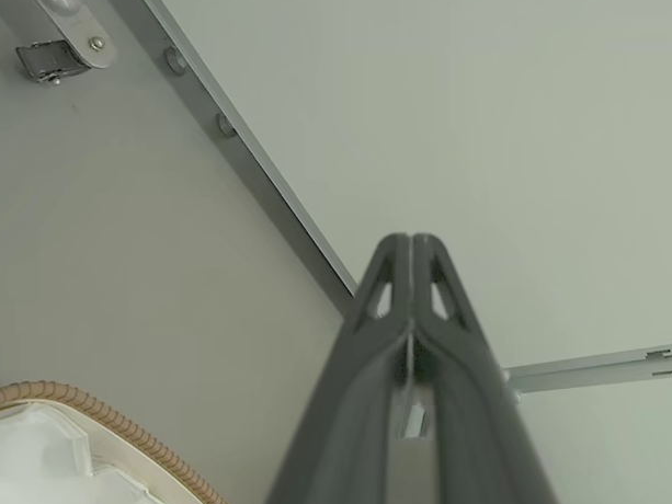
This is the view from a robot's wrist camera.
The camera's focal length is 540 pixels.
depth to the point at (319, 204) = 776 mm
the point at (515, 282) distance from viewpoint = 776 mm
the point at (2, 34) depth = 552 mm
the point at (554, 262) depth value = 733 mm
